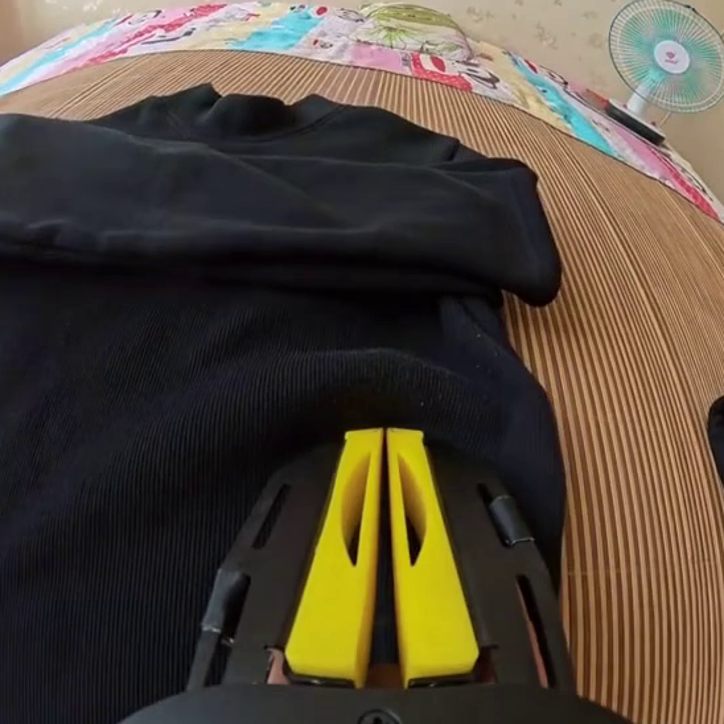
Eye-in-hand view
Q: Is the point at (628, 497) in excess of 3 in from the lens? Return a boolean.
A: True
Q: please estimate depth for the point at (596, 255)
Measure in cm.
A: 34 cm.
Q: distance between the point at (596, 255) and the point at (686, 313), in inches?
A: 6 in.
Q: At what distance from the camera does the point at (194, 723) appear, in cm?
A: 3 cm.
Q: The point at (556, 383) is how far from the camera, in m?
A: 0.23 m.
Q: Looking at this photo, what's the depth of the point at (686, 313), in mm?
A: 348 mm.
